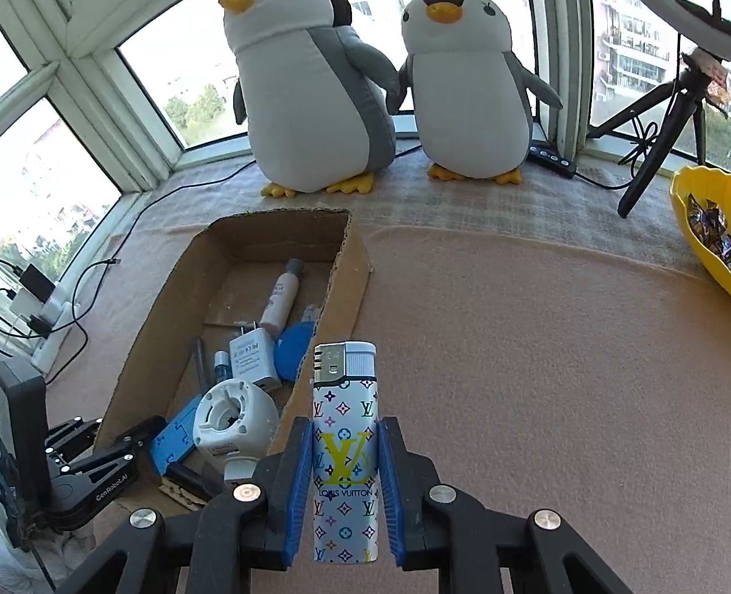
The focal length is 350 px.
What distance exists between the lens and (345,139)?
13.78 inches

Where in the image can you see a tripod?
[666, 130]

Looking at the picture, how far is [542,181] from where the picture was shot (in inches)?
13.44

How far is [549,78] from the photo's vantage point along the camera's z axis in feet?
0.97

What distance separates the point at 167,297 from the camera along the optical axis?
0.29 m

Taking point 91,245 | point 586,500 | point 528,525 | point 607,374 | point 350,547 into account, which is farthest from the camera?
point 91,245

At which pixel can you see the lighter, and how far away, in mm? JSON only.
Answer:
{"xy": [346, 454], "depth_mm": 105}

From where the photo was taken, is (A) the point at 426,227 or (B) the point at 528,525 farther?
(A) the point at 426,227

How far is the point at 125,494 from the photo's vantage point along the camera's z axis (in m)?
0.18

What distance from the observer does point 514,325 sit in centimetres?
25.1

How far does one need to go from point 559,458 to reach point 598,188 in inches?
11.91

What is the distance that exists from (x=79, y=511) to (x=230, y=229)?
0.930 feet

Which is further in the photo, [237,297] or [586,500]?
[237,297]

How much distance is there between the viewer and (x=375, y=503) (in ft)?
0.34

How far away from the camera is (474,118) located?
29.6cm

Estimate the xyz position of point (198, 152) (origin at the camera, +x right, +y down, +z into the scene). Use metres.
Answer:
(-0.320, -0.293, 0.585)

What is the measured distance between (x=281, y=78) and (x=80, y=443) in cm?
40.0

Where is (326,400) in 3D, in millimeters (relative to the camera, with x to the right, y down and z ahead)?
(-13, 34, 111)

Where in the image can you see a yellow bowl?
(702, 229)
